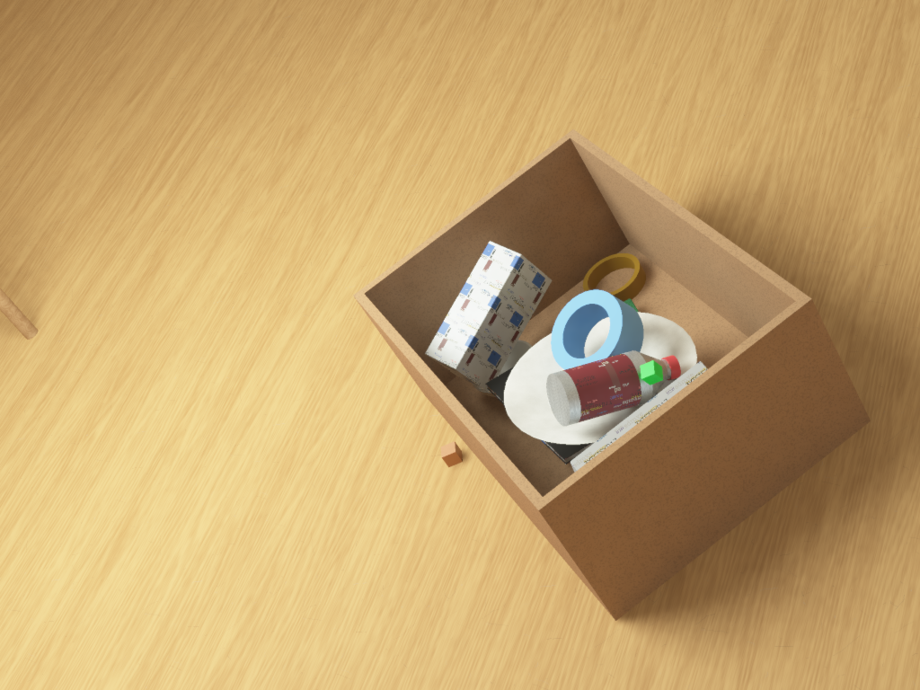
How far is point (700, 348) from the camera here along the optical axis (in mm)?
2274

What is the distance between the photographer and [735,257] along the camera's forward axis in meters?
2.03

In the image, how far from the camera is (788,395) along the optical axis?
1.96m

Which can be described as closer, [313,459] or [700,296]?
[700,296]

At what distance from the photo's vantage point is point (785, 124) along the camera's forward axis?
8.330ft

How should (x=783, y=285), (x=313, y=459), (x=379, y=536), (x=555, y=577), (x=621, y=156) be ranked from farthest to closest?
(x=621, y=156) > (x=313, y=459) > (x=379, y=536) > (x=555, y=577) > (x=783, y=285)

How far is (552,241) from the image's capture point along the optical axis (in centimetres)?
244.9

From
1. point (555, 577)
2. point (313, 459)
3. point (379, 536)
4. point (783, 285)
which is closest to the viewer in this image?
point (783, 285)

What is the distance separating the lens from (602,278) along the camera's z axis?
2.48m

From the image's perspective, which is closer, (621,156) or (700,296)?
(700,296)

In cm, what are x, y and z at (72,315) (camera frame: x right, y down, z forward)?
(-74.6, -5.6, 318.4)

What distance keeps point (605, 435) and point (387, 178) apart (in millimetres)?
1129

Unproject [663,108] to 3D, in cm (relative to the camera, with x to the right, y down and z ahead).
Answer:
(33.5, -39.0, 272.5)

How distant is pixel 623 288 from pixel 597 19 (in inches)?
31.76

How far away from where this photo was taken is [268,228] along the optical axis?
306.2cm

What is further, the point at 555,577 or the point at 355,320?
the point at 355,320

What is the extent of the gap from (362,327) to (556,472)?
22.77 inches

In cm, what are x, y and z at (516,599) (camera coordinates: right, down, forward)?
(7.2, 32.6, 211.4)

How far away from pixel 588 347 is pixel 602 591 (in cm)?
38.4

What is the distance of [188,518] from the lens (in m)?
2.56

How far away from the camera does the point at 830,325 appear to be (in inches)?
86.20

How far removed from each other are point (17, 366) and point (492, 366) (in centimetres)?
119.4

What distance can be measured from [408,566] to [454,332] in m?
0.33
